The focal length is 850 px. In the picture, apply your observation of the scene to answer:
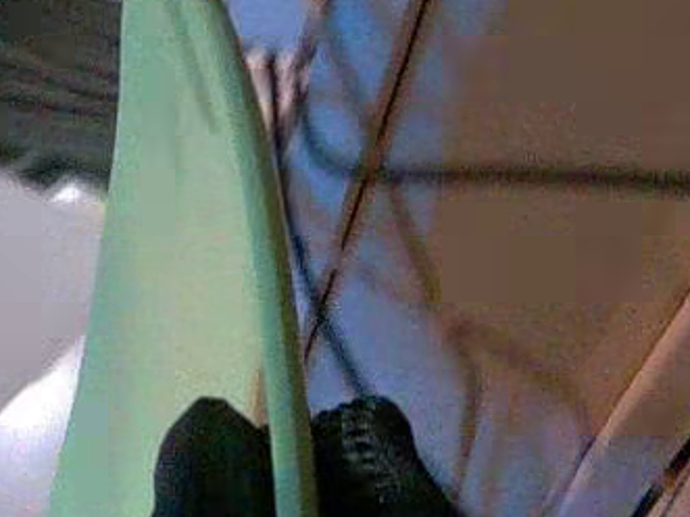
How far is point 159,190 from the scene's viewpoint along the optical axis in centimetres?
16.1

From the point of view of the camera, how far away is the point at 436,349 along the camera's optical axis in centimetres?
45.7

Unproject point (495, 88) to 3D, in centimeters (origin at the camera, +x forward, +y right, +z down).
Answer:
(37.0, 6.4, -7.4)

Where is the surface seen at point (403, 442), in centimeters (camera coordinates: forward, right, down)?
(8.4, 0.5, 1.8)

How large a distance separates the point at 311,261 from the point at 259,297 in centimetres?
35.7

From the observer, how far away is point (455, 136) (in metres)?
0.387

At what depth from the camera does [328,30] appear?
370mm

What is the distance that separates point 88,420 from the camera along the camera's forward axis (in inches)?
8.28

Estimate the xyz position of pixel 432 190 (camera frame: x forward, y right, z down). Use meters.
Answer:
(0.405, 0.040, -0.033)

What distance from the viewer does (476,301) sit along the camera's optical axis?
1.425 ft

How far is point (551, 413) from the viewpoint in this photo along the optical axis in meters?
0.455

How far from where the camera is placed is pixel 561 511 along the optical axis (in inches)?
17.30

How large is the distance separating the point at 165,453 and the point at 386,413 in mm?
22

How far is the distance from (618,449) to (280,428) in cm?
36.4

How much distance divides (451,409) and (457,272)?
0.090 m

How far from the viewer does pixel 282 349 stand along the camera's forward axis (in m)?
0.083
